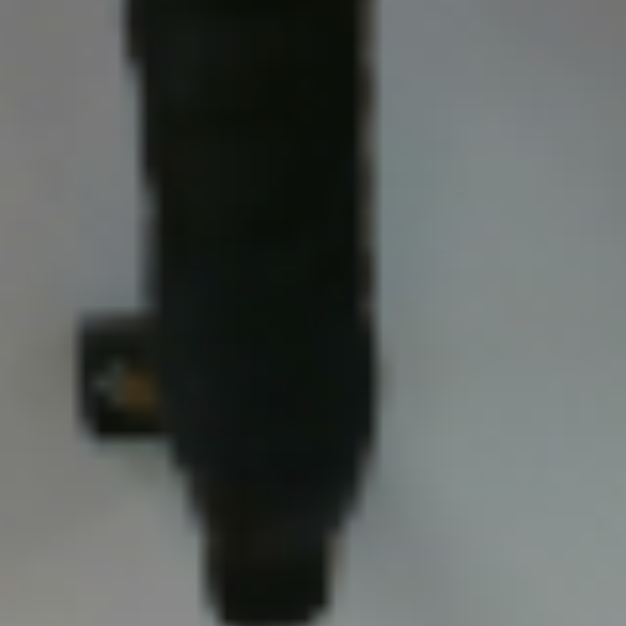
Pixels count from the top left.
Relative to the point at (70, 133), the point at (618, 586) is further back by 2.5 inches.
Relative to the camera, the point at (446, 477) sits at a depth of 12.7 inches.
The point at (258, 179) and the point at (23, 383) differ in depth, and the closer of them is the point at (258, 179).
